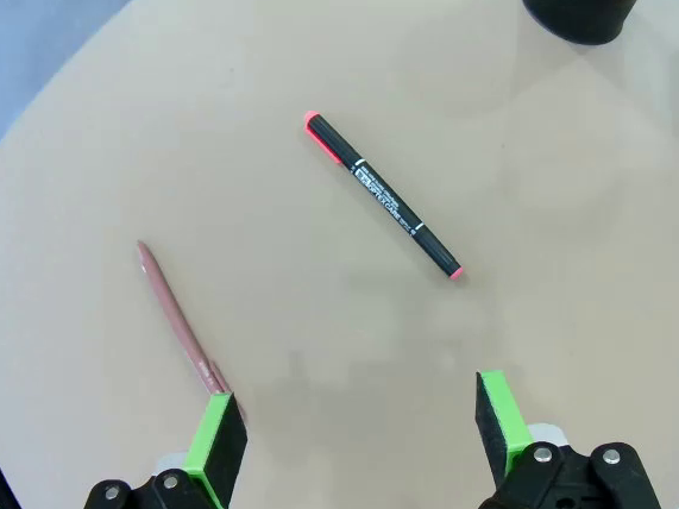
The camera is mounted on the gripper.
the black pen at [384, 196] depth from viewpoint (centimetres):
25
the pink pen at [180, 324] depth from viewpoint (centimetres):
27
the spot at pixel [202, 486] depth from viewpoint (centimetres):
10
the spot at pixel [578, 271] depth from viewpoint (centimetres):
23
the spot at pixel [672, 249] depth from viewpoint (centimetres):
22
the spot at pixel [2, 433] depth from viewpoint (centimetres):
30
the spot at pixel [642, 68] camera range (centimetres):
24
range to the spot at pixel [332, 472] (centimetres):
24
